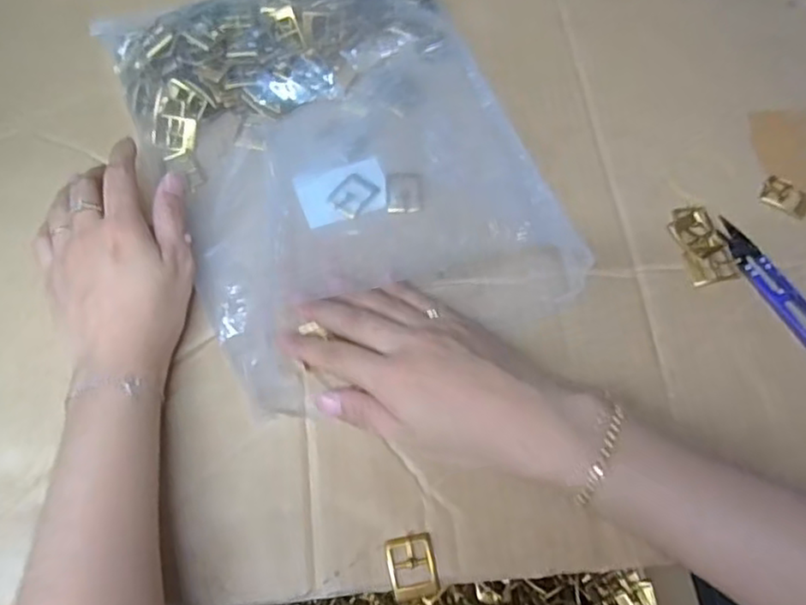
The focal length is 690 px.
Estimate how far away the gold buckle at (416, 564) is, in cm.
36.0
